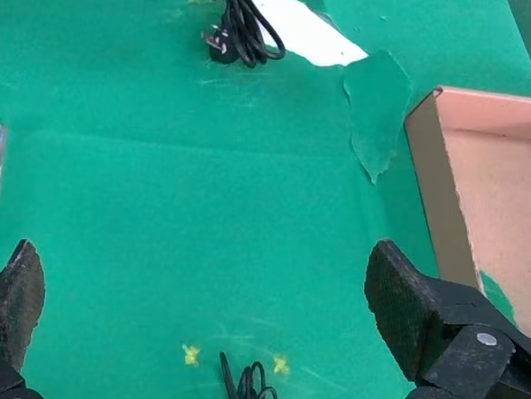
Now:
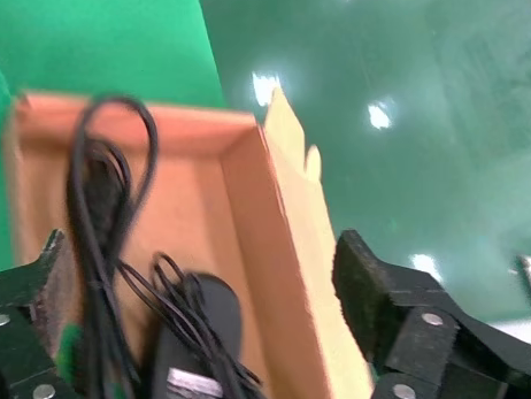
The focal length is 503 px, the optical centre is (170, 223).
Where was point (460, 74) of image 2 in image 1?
out of view
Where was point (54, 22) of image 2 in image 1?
[423, 50]
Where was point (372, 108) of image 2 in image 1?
out of view
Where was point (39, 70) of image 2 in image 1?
[418, 80]
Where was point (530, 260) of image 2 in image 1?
out of view
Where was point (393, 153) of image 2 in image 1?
out of view
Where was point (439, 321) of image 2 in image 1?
on the gripper
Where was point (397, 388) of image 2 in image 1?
on the gripper
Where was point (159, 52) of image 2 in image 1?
[496, 70]
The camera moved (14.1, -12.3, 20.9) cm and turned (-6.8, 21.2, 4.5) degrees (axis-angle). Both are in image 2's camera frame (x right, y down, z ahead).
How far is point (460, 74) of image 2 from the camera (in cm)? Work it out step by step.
Same point in image 1: out of view, so can't triangulate
Estimated depth ≈ 229.4 cm
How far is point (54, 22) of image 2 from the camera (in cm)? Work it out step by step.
Same point in image 1: (423, 50)
Lens distortion: small
Corrected for the turn = (423, 50) rotated by (6.8, -21.2, -4.5) degrees = (210, -10)
Parallax in x = 210 − 54 = 156 px
Pixels from centre = 210 − 170 = 40 px
Depth = (focal length × move right − pixels from centre × move ahead) ÷ parallax = (503 × 14.1 − 40 × 20.9) ÷ 156 = (7092.3 − 836) ÷ 156 = 6256.3 ÷ 156 = 40.1 cm
